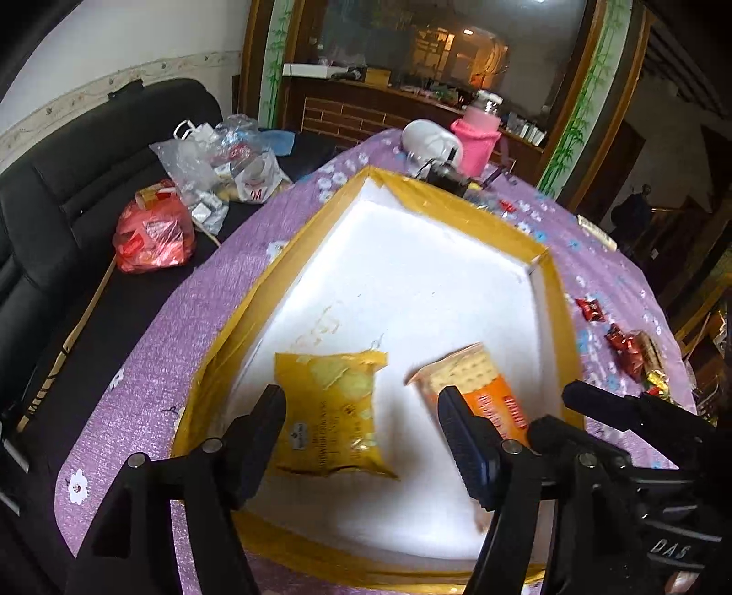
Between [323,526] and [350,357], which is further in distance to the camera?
[350,357]

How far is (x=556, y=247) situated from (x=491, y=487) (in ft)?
1.534

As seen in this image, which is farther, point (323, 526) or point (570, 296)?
point (570, 296)

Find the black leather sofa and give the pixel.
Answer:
(82, 192)

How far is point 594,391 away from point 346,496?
157 millimetres

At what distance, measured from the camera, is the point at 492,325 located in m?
0.228

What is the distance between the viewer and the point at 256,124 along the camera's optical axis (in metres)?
0.858

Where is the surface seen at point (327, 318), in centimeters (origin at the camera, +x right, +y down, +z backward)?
(-2.4, 0.2, -19.5)

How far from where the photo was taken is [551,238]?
0.404 metres

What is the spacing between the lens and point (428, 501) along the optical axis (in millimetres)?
131

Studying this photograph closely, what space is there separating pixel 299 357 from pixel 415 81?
56.52 inches

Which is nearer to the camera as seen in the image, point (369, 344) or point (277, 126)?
point (369, 344)

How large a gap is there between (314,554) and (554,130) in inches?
56.09

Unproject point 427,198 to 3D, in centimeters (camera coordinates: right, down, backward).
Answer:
(7.2, -12.6, -27.9)

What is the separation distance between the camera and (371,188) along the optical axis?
0.928 feet

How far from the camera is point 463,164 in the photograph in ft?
1.433

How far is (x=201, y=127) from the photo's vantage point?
0.754m

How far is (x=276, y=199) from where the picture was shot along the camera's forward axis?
268 mm
